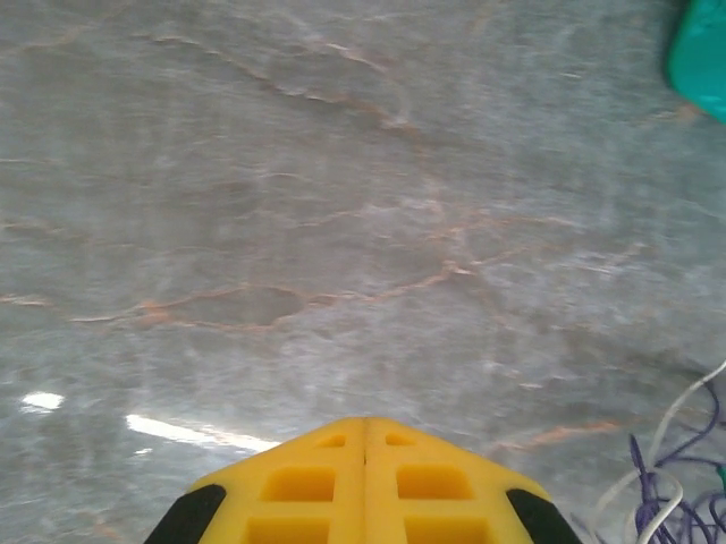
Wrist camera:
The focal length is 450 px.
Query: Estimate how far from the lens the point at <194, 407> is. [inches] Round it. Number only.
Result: 7
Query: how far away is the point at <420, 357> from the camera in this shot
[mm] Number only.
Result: 201
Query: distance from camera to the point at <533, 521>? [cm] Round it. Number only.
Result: 6
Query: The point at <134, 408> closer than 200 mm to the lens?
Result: Yes.
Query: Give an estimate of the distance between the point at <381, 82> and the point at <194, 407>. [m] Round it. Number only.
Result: 0.15
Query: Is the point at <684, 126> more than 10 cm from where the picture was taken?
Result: Yes.
